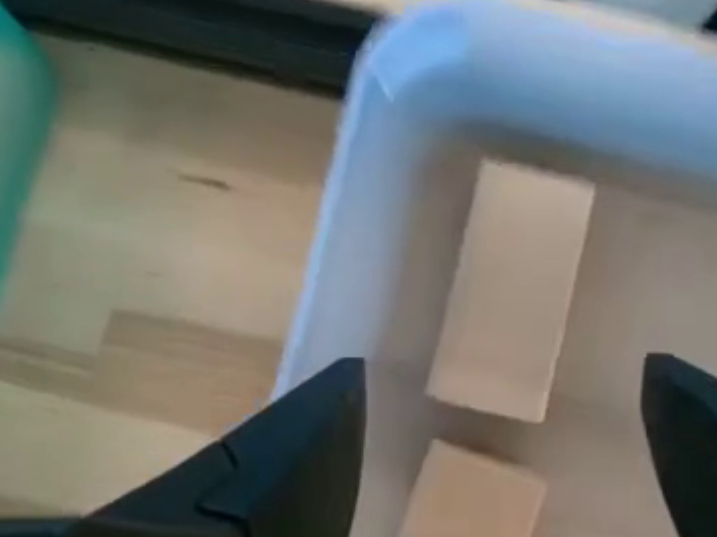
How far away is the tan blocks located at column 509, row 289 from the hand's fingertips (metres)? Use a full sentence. The tan blocks located at column 509, row 289 lies roughly 0.057 metres from the fingertips.
